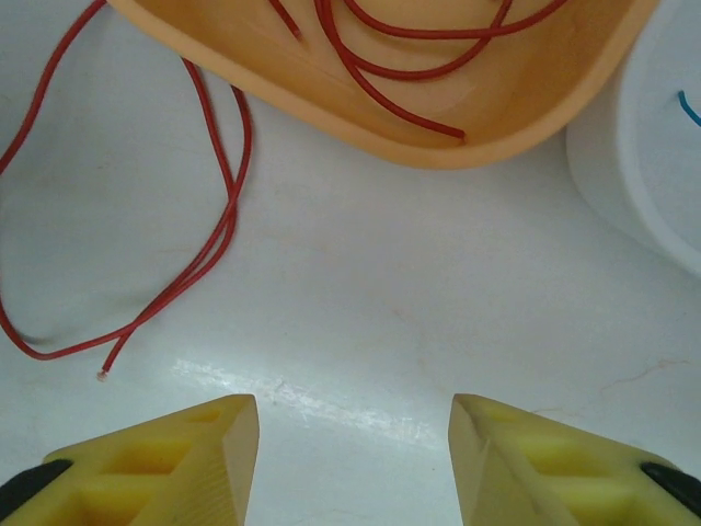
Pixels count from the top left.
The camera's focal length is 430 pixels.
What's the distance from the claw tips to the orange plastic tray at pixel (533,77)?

~5 inches

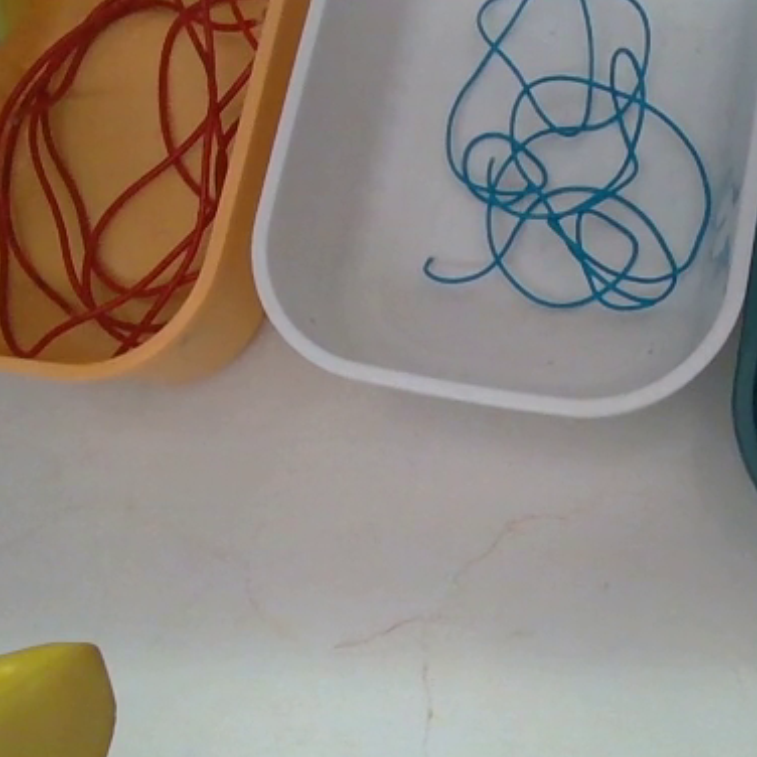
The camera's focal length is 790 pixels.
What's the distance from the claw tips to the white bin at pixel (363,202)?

~11 inches

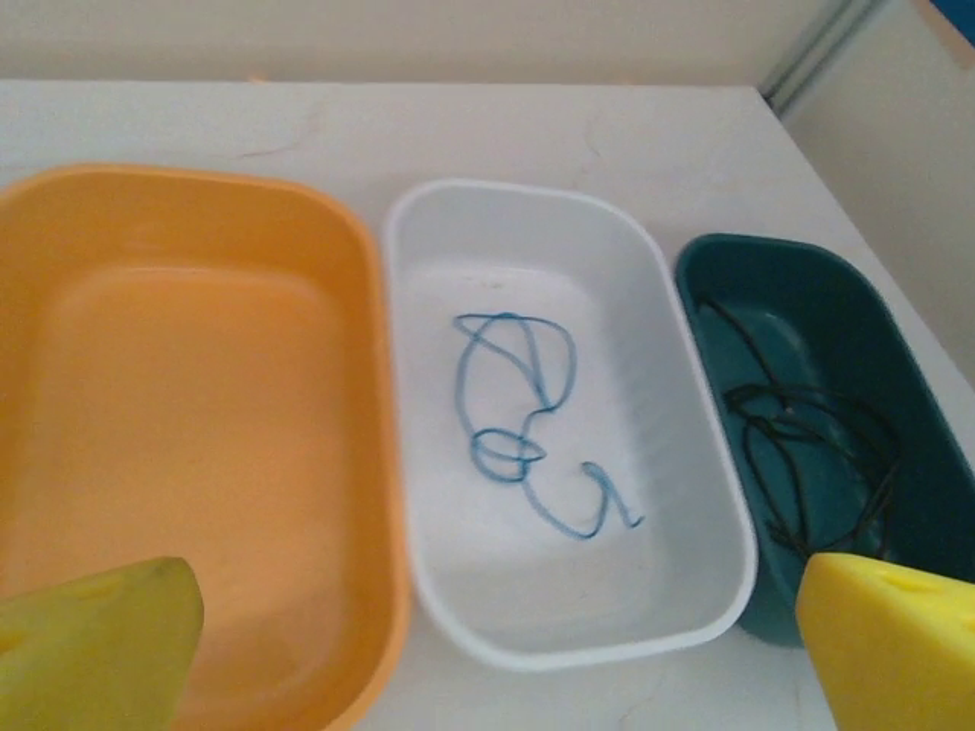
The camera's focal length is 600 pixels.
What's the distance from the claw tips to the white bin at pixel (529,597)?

~9 inches

